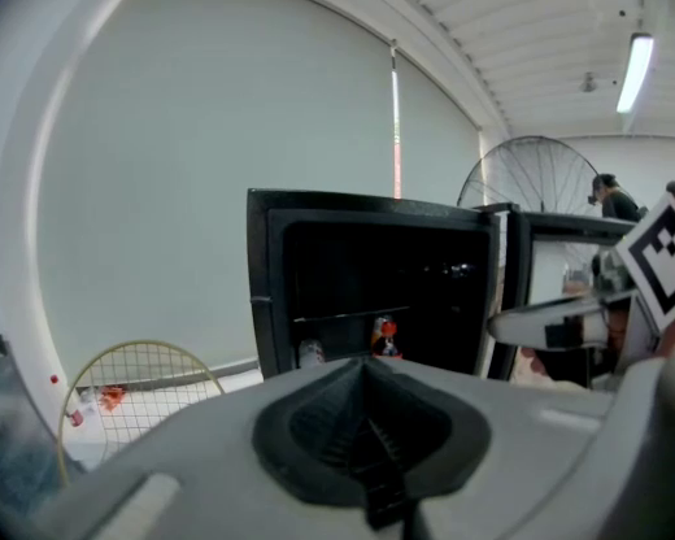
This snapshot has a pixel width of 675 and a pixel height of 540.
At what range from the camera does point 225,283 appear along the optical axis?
74.4cm

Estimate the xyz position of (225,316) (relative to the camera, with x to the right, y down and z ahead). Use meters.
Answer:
(-0.471, 0.194, 0.762)

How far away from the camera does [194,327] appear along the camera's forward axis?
0.696m

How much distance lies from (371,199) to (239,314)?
0.785 m

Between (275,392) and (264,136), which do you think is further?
(264,136)

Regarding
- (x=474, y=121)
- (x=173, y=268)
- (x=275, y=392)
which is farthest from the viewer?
(x=474, y=121)

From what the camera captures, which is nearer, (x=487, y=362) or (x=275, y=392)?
(x=275, y=392)

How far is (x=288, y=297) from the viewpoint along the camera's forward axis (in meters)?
0.213

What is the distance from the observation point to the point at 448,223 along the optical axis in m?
0.261

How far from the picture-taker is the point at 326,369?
0.095 metres

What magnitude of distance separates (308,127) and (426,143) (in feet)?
3.315

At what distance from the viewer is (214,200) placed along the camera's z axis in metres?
0.666

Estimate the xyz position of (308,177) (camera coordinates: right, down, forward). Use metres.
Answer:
(-0.139, -0.426, 0.846)

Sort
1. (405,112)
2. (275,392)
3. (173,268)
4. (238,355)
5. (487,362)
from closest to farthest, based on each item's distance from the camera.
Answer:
(275,392), (487,362), (173,268), (238,355), (405,112)

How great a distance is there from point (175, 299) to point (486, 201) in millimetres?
1257

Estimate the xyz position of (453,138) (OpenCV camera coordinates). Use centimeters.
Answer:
(113.0, -130.8, 150.4)

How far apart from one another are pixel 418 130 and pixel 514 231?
1446mm

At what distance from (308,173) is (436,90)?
5.758 feet

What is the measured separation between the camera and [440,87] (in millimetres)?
1344

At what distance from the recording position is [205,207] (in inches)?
25.69

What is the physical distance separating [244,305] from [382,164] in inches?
41.76

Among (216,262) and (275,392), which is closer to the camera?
(275,392)

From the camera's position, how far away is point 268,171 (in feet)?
2.465
